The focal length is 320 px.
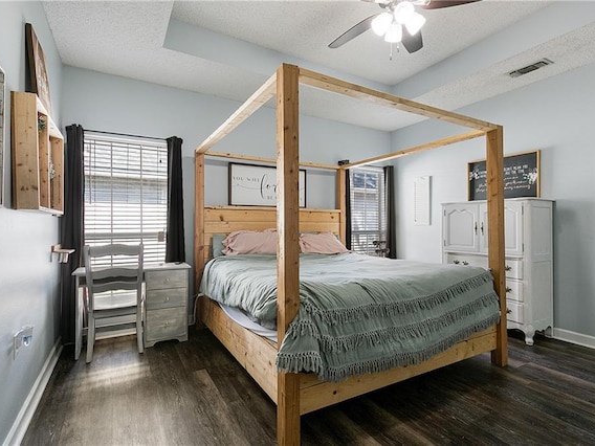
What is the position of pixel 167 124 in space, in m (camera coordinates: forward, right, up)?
(3.58, -1.45, 1.10)

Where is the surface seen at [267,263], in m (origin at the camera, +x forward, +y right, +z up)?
(2.98, -0.28, -0.37)

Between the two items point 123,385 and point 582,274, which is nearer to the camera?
point 123,385

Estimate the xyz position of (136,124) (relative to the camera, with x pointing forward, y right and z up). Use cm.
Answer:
(343, -171, 105)

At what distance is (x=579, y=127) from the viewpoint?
3.17m

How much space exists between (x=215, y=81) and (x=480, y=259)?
342cm

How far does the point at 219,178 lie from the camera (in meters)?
3.88

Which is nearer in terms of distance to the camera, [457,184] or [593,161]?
[593,161]

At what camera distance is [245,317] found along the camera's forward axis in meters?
2.21

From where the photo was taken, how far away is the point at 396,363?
192cm

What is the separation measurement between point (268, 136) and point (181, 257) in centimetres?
188

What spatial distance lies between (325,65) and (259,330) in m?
2.97

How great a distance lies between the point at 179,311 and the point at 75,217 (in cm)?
129

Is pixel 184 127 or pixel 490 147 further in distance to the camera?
pixel 184 127

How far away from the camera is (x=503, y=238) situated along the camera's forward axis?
8.86ft

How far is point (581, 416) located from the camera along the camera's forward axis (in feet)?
6.35

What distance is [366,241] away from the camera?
514 cm

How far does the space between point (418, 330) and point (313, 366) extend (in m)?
0.81

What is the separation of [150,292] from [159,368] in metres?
0.71

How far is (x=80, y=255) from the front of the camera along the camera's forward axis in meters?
3.04

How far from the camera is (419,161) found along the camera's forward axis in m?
4.83

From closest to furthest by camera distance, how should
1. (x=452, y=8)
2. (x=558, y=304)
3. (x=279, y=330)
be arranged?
(x=279, y=330)
(x=452, y=8)
(x=558, y=304)

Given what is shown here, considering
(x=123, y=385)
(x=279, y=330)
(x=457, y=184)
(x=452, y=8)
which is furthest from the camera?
(x=457, y=184)
